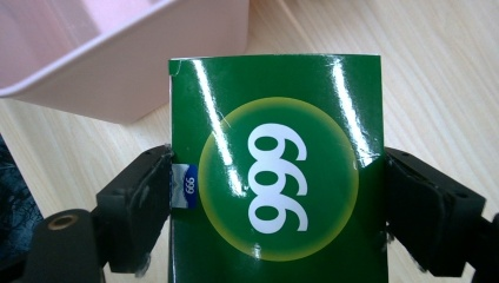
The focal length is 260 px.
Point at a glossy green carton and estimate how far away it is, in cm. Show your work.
Pixel: (278, 114)
Edge pixels: (197, 169), (382, 167)
Apparent span = sqrt((382 - 197)**2 + (169 - 167)**2) = 185 px
Actual span ~ 6.1 cm
Distance from the camera = focal length * actual span / apparent span = 260 * 6.1 / 185 = 8.6 cm
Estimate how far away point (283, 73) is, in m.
0.085
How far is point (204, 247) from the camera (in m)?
0.085
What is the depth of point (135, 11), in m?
0.246
